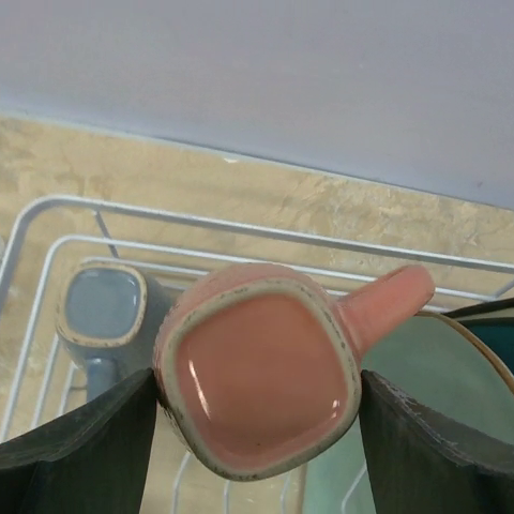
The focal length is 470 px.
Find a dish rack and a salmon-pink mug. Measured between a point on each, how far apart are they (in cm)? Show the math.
Dish rack: at (165, 241), depth ≈ 35.9 cm
Salmon-pink mug: at (266, 342), depth ≈ 12.4 cm
Offset in the image plane ≈ 8.7 cm
Depth offset = 35.9 - 12.4 = 23.5 cm
Straight-line distance = √(offset in the image plane² + depth offset²) = √(8.7² + 23.5²) = 25.1 cm
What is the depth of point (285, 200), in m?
0.38
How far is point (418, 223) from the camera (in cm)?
38.4
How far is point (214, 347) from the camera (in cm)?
12.3
